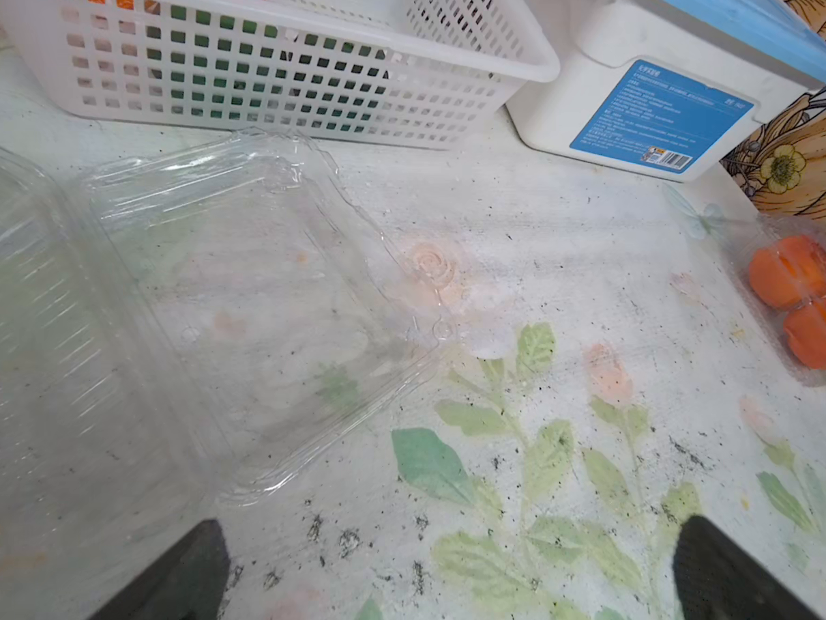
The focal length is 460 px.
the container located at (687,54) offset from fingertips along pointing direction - 37.9cm
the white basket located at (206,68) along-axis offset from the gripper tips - 21.7cm
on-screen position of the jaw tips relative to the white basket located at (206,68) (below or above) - below
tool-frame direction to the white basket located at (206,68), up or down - up
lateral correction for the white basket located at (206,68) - left
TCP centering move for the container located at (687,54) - 20.0cm to the right, 7.7cm up
